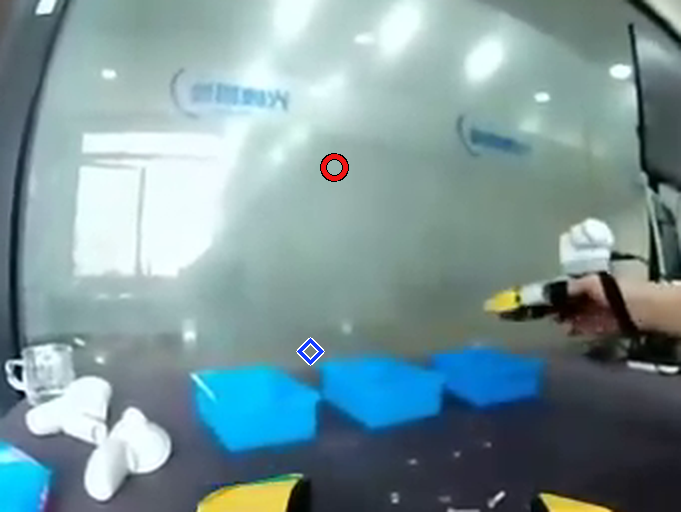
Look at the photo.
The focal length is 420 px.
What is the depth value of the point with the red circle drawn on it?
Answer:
85.0 centimeters
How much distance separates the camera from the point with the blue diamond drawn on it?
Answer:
82.2 centimeters
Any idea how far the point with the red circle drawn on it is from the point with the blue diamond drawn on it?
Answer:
36.9 centimeters
